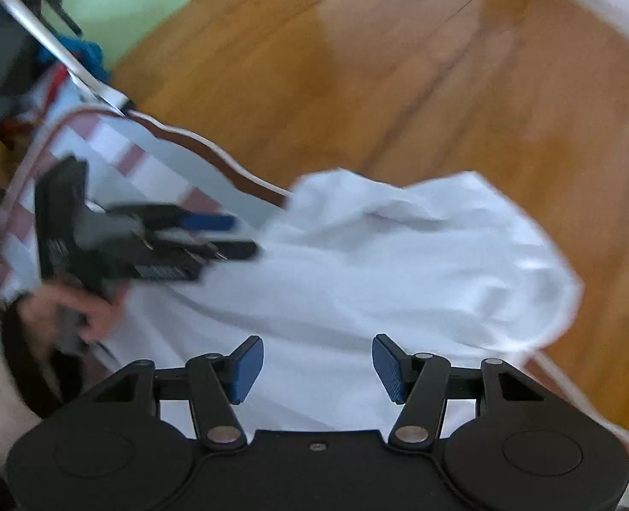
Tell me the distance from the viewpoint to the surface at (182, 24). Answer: Its depth is about 57.6 centimeters.
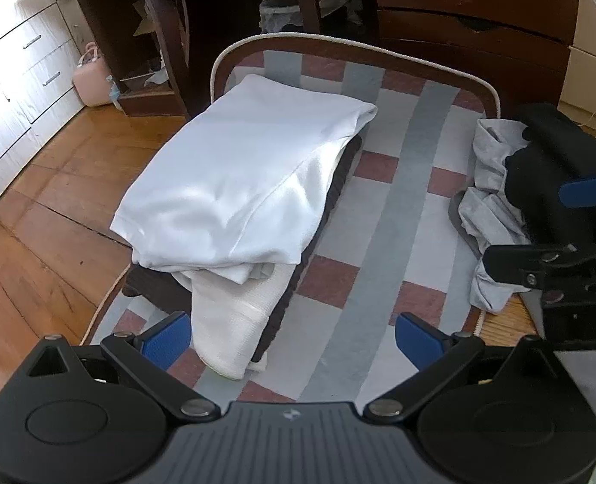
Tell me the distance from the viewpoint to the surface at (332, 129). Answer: Its depth is about 36.7 centimeters.
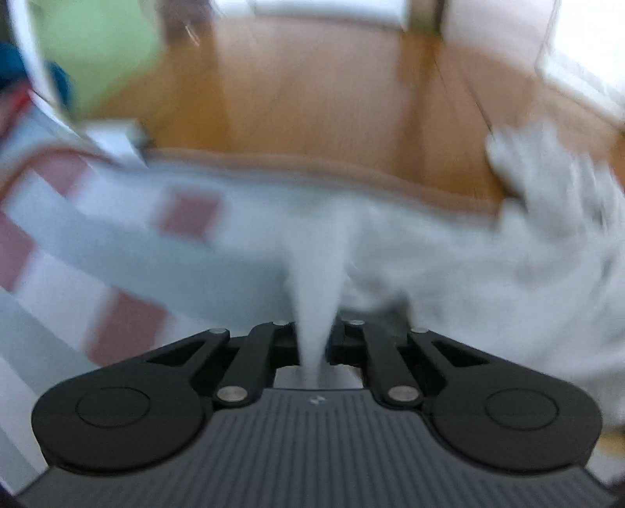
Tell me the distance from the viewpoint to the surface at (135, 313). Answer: Its depth is about 19.9 centimeters.
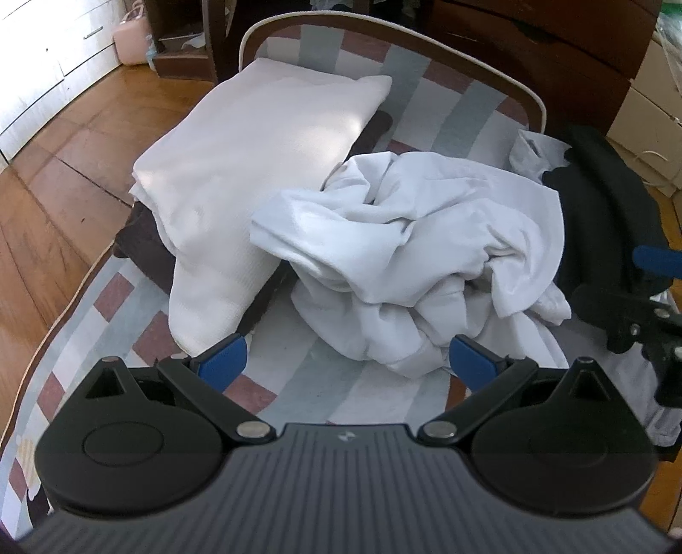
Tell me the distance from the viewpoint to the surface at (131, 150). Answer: Its depth is about 57.0 centimeters.
